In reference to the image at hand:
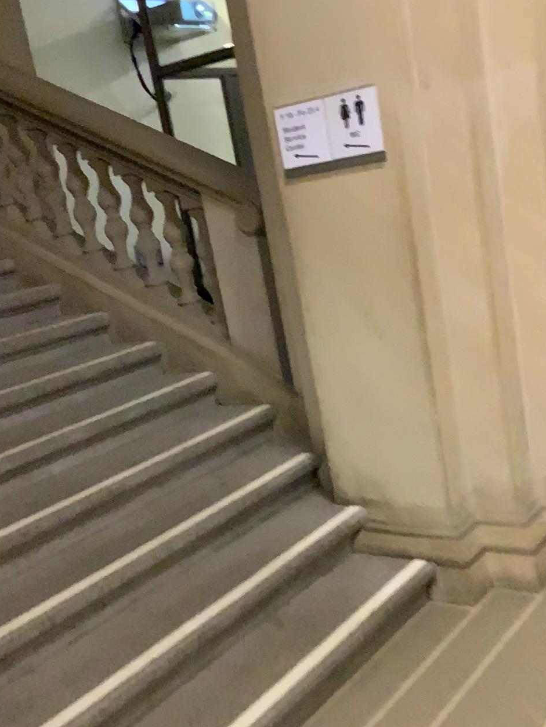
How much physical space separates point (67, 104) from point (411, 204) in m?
2.26

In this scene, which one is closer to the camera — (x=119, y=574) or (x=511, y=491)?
(x=119, y=574)

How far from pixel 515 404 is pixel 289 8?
5.21 ft

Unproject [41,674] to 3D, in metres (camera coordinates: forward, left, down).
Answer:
(2.62, 0.66, 0.88)

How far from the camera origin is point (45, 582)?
295cm

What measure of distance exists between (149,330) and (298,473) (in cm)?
114

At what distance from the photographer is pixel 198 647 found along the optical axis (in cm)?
294

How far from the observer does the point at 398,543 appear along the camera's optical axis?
3478 millimetres

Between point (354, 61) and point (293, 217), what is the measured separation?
0.61 metres

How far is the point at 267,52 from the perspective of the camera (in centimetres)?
329

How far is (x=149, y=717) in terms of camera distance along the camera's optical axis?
2.60 meters

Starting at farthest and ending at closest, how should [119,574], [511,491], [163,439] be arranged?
[163,439] → [511,491] → [119,574]

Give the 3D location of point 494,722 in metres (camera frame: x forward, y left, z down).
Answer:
(2.53, -0.62, 1.01)

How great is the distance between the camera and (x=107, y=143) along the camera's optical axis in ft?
15.0

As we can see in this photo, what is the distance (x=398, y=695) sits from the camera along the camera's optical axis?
2.74m

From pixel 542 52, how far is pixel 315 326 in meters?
1.24

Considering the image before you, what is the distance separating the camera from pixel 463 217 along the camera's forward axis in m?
3.22

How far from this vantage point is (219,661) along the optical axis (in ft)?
9.26

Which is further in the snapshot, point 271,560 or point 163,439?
point 163,439

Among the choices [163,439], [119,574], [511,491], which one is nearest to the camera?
[119,574]

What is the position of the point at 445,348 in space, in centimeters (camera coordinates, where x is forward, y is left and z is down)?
(327, -62, -5)

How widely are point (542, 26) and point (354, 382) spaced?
1405 millimetres
